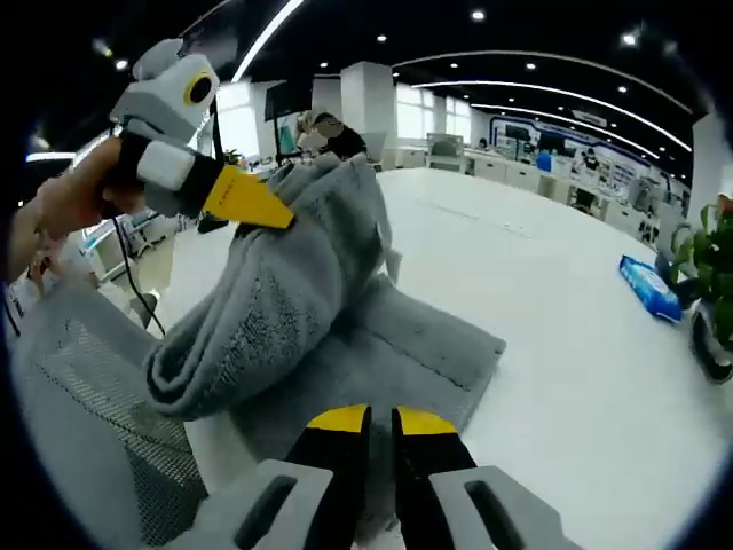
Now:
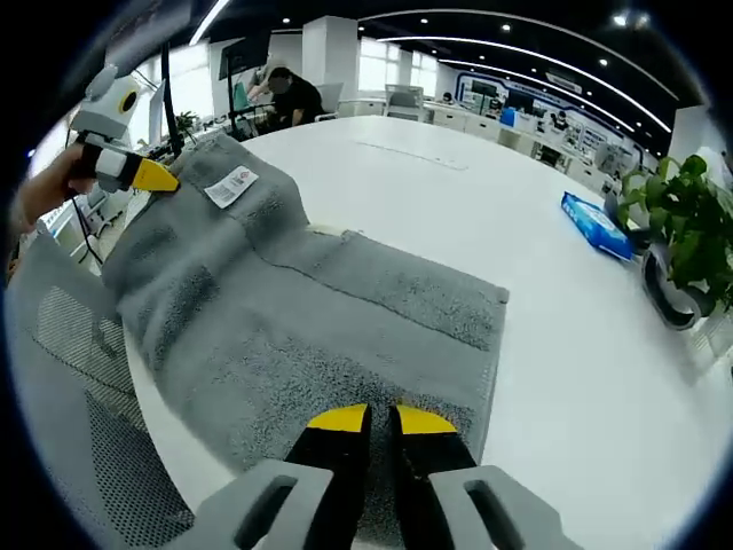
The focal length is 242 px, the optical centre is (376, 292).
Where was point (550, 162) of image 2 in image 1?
[585, 204]
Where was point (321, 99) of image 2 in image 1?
[366, 147]
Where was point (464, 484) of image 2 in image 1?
on the gripper
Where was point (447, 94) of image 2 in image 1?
[482, 140]
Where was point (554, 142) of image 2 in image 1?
[590, 185]
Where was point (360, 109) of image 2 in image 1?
[401, 157]
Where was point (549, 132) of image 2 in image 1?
[584, 174]
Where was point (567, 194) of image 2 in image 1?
[625, 257]
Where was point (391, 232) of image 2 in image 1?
[485, 325]
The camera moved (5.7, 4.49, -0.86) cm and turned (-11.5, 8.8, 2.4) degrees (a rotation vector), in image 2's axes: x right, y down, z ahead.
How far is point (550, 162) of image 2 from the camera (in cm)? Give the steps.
In image 1: (585, 204)
Lens distortion: too large to triangulate
Depth ~ 368.2 cm
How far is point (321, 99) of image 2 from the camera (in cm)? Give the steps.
In image 1: (366, 147)
Lens distortion: too large to triangulate
Depth ~ 161.5 cm
